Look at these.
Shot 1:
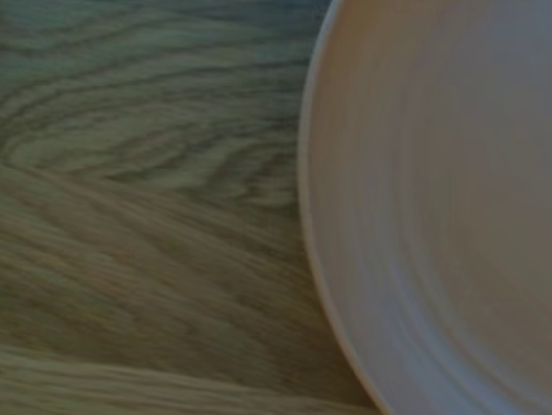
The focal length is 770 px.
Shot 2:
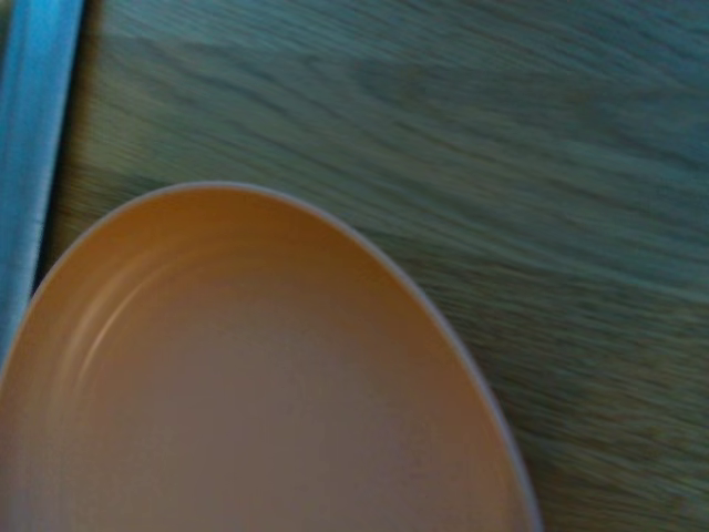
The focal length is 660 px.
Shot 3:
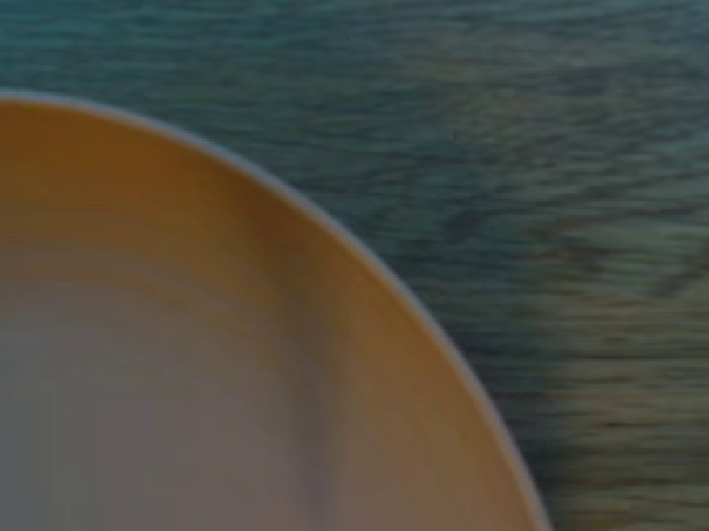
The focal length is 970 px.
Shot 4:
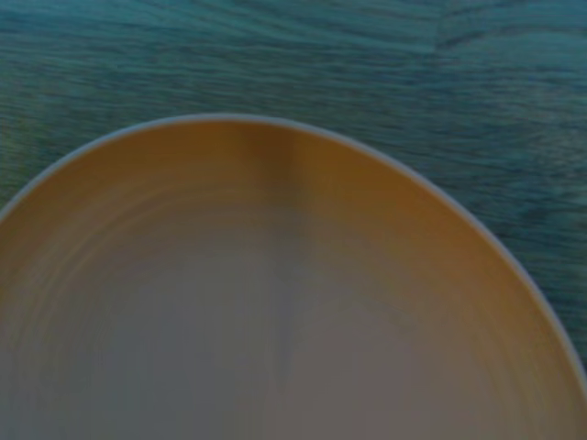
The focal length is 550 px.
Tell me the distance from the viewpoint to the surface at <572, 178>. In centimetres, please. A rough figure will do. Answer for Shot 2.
18
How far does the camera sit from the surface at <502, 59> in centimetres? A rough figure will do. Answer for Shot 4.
15
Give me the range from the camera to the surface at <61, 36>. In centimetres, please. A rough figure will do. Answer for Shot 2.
26
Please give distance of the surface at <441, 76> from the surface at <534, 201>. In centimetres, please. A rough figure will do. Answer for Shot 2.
5
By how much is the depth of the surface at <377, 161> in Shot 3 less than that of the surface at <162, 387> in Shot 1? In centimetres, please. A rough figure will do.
4
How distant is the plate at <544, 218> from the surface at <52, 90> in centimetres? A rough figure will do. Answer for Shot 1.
14
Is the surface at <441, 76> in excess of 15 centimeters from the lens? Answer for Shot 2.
Yep.
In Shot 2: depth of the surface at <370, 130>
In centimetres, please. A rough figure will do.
20
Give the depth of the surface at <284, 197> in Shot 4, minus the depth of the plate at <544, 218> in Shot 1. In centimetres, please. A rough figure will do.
-4
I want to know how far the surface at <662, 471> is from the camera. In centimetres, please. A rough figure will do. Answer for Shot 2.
16
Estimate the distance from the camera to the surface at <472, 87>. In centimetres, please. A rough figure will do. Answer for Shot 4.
15
